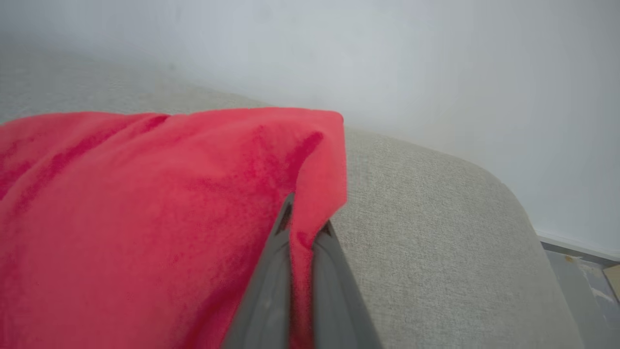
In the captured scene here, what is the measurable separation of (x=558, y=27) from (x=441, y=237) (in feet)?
1.081

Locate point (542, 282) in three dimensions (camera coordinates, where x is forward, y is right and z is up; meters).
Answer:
(0.195, 0.200, -0.077)

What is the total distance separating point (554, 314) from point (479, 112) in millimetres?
311

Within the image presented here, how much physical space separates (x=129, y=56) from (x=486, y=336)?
1.915ft

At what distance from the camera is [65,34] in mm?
371

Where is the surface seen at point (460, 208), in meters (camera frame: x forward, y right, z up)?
(0.222, 0.142, -0.014)

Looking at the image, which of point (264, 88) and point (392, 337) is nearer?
point (392, 337)

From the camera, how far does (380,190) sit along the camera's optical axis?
0.207 meters

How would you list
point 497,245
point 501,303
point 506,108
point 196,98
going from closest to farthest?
point 501,303
point 497,245
point 196,98
point 506,108

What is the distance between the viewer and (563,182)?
449 millimetres

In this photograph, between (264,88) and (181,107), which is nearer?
(181,107)

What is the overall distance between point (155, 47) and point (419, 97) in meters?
0.431

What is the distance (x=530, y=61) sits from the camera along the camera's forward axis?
310 millimetres

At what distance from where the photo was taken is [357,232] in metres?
0.175

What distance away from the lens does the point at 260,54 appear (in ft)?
1.179

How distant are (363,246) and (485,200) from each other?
0.165 metres

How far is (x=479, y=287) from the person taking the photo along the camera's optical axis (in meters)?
0.174

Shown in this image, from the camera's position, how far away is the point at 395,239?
17.9 cm

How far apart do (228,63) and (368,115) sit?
0.801ft

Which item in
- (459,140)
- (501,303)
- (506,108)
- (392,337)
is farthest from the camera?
(459,140)

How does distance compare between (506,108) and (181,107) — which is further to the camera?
(506,108)

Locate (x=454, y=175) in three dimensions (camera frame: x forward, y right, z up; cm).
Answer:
(25.6, 15.7, 1.9)

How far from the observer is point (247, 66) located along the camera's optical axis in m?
0.376
